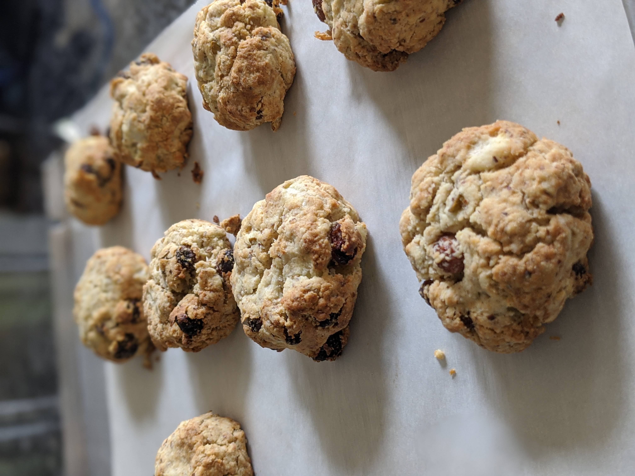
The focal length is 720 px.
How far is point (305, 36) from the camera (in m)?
0.260
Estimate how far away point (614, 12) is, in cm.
19.9
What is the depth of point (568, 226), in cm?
19.5
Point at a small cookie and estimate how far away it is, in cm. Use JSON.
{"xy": [498, 233], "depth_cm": 19.7}
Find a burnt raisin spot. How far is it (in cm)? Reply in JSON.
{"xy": [338, 245], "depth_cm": 22.9}
